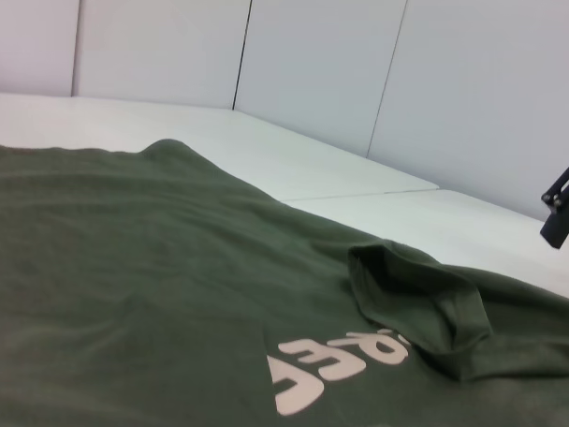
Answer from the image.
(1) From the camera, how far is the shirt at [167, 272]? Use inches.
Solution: About 17.4in.
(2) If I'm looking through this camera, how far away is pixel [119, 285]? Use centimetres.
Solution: Somewhere near 40.4cm.
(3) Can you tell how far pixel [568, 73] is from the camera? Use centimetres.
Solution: Looks like 89.3cm.
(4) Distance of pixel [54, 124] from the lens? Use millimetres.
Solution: Pixel [54, 124] sits about 856mm away.
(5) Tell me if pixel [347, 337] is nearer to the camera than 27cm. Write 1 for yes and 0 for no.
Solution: 0
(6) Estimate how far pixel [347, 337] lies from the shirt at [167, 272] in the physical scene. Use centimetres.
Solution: Just about 14.7cm.
